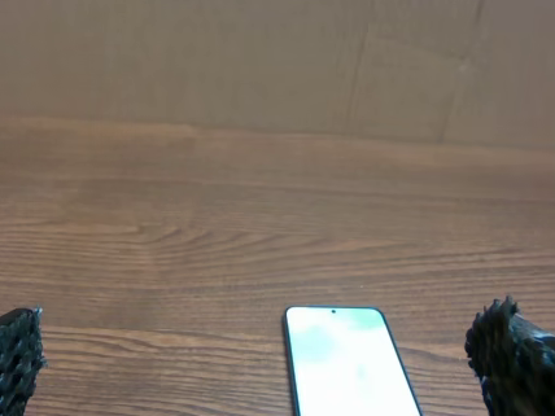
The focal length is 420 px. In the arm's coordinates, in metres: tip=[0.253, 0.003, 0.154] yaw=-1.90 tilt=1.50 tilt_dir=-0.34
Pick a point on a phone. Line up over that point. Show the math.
Phone: at (349, 358)
Going straight down, the gripper lands: below the picture
Error right in the picture ≈ 0.088 m
Error up in the picture ≈ 0.124 m
Picture right, in the arm's axes = (cos(yaw), sin(yaw)) = (cos(-1.90), sin(-1.90)) = (-0.323, -0.946)
Picture up, in the arm's axes = (-sin(yaw), cos(yaw)) = (0.946, -0.323)
Move = error right × picture right + error up × picture up = 0.088 × (-0.323, -0.946) + 0.124 × (0.946, -0.323) = (0.089, -0.123) m
New position = tip + move = (0.253, 0.003) + (0.089, -0.123) = (0.342, -0.120) m
Length of the move = √(0.089² + (-0.123)²) = 0.152 m
Lined up before moving (within 0.02 m)? 0.152 ≥ 0.02, so no
